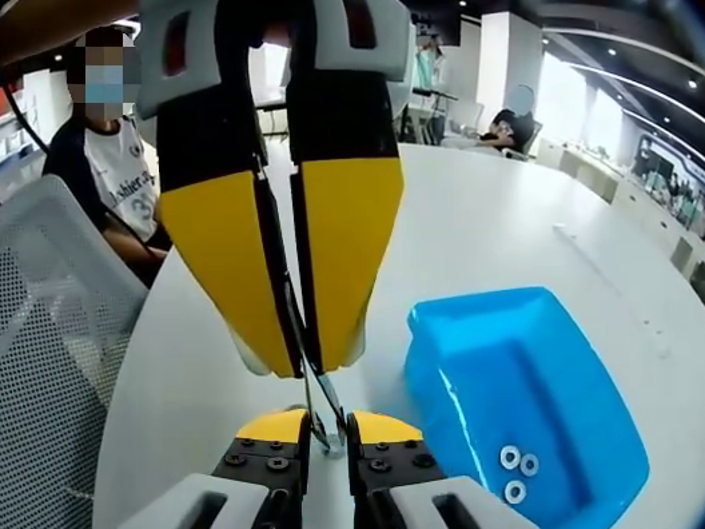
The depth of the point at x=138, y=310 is 208 mm.
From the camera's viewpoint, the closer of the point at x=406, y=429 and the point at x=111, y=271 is the point at x=406, y=429.
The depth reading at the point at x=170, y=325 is 191 mm.
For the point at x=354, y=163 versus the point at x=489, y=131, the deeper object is the point at x=489, y=131.
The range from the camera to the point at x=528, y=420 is 141 mm.
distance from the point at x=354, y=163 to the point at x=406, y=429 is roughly 84 mm
